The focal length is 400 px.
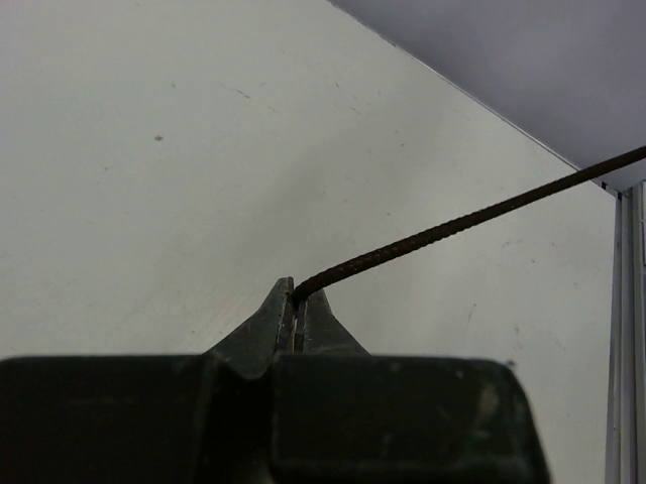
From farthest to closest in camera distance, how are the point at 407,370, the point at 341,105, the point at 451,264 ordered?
the point at 341,105, the point at 451,264, the point at 407,370

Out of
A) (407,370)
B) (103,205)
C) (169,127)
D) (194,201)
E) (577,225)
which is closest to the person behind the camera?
(407,370)

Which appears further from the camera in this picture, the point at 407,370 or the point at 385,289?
the point at 385,289

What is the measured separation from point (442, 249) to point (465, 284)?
4.1 centimetres

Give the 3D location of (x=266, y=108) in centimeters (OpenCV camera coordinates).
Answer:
(-5.1, -14.5, 41.7)

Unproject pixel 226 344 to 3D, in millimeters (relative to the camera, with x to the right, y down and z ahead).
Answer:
(-20, 22, 88)

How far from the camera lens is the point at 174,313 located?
0.913 ft

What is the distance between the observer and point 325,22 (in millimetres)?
545

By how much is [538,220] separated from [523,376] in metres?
0.213

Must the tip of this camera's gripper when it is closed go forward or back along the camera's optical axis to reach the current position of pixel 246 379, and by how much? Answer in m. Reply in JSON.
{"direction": "back", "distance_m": 0.105}

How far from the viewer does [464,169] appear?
0.479 metres

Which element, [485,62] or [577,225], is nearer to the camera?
[577,225]

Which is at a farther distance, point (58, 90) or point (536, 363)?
point (536, 363)

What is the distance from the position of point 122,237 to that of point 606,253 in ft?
1.793

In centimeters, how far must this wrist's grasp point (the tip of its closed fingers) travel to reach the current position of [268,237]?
19.2

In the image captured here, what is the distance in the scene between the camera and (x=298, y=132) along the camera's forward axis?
41.5 centimetres

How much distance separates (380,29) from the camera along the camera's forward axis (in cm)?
63.6

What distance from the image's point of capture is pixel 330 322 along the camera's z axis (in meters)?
0.102

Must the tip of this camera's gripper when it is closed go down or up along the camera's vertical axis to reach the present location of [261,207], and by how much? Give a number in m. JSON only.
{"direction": "up", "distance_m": 0.051}

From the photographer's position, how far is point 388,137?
1.513 ft

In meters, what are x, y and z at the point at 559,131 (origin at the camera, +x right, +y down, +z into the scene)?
(0.380, -0.178, 0.611)

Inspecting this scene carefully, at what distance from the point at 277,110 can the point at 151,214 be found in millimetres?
184

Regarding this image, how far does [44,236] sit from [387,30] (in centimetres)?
58.1

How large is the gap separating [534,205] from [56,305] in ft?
1.674

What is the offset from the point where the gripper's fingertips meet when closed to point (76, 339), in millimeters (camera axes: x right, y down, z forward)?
(-146, 43, 100)

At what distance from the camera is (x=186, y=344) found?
27.1cm

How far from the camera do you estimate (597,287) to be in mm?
452
